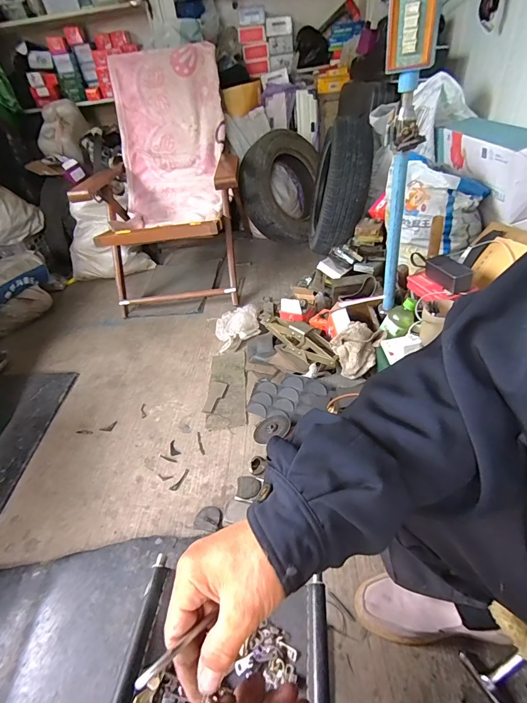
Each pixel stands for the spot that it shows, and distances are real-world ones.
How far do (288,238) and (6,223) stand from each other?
47.27 inches

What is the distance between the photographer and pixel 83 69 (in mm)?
1639

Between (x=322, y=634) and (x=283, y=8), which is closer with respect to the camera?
(x=322, y=634)

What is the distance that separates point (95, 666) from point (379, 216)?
1.43 meters

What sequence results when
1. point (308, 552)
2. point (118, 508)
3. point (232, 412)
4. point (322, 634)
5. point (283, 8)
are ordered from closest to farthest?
1. point (308, 552)
2. point (322, 634)
3. point (118, 508)
4. point (232, 412)
5. point (283, 8)

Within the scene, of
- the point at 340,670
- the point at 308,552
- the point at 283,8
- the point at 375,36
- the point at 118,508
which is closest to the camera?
the point at 308,552

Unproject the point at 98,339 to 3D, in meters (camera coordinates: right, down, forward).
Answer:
(-0.624, -0.046, 1.343)

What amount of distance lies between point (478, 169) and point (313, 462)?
1203 millimetres

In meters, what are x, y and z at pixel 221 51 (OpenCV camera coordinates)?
(-0.203, -1.460, 1.734)

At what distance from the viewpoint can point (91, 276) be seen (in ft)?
5.38

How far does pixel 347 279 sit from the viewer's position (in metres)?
1.28

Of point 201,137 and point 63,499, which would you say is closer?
point 63,499

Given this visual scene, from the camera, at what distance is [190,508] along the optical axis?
79.1cm

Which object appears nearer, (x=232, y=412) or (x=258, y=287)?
(x=232, y=412)

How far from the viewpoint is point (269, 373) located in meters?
1.10

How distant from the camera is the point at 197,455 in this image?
0.90 metres

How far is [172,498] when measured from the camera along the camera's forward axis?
0.82 metres

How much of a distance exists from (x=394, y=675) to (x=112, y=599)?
0.49 metres

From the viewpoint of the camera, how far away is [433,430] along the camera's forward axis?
0.29 metres

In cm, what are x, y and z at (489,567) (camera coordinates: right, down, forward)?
(20.6, 19.7, 32.6)

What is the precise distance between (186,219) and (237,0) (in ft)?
3.24

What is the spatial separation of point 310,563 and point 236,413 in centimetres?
74.8

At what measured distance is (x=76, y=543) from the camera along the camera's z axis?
0.76 meters
